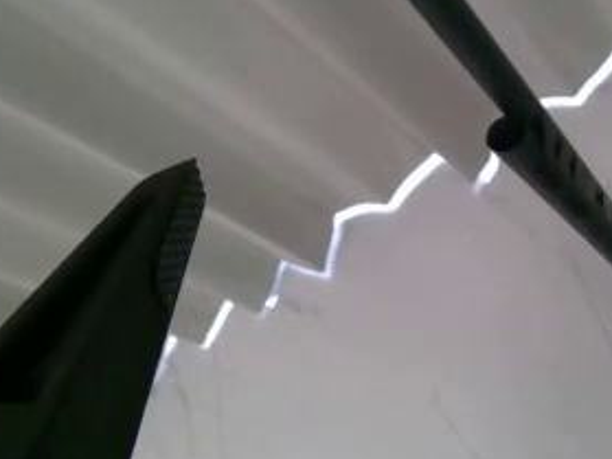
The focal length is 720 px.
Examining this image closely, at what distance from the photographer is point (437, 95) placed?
1.20 meters

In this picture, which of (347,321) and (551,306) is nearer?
(551,306)

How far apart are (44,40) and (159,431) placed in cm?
92.9

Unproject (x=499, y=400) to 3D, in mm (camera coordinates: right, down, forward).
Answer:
(314, 279, 1125)

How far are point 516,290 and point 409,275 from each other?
9.31 inches

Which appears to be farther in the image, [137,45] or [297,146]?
[297,146]

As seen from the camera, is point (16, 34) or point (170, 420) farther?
point (170, 420)

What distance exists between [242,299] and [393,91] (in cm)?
61.4

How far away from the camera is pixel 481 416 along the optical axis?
1.13 m

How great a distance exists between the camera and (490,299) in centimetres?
121.0

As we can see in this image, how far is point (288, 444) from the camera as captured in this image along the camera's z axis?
138.1 cm

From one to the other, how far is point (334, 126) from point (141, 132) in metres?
0.32

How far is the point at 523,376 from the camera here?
1112mm

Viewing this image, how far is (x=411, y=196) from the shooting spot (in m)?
1.43

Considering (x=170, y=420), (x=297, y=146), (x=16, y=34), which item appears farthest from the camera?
(x=170, y=420)

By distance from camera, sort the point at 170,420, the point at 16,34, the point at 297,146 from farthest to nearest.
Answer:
the point at 170,420
the point at 297,146
the point at 16,34

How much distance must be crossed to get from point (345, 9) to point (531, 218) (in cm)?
49.0

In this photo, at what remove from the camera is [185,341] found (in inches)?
65.82

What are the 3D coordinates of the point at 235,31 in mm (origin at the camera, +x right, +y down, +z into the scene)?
(-100, -294, 1067)

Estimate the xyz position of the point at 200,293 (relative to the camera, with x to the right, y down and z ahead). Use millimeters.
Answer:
(-213, 132, 1541)

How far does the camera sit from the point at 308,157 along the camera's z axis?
129.8 cm

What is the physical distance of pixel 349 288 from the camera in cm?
143.9

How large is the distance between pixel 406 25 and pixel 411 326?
21.34 inches
